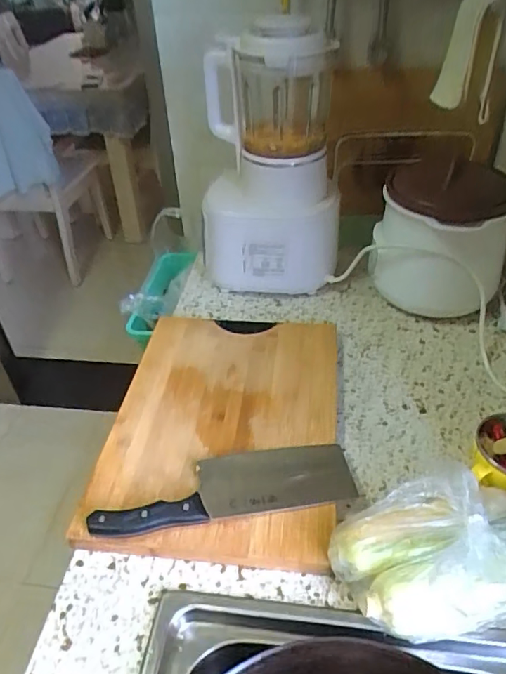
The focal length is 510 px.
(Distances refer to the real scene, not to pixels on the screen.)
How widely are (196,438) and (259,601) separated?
0.213m

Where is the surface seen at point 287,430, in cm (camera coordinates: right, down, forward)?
(4.4, 11.9, 65.7)

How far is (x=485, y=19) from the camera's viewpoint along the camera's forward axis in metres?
0.656

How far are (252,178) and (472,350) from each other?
1.480 feet

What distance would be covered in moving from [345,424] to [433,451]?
0.381ft

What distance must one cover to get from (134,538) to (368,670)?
0.260m

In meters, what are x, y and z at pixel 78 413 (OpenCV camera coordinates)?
(-0.578, 0.255, 1.703)

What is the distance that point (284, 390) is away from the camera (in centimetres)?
70.5

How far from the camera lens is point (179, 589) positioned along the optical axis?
53.4cm

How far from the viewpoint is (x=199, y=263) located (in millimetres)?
969

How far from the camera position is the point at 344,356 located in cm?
80.1

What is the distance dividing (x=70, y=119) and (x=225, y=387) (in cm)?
196.3

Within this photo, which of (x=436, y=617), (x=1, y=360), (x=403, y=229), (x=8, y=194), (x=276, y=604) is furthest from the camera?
(x=8, y=194)

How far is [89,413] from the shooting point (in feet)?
5.608

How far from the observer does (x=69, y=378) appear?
1914 mm

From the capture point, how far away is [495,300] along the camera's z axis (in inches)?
35.03

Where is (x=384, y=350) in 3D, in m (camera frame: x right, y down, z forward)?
(0.207, 0.021, 0.807)

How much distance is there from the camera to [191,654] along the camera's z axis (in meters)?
0.502

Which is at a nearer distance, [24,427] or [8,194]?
[24,427]

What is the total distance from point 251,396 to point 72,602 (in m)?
0.314

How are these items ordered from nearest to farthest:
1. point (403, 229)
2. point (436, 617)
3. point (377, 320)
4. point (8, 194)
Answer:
point (436, 617), point (403, 229), point (377, 320), point (8, 194)

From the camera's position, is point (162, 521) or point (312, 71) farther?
point (312, 71)

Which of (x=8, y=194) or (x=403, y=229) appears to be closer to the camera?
(x=403, y=229)
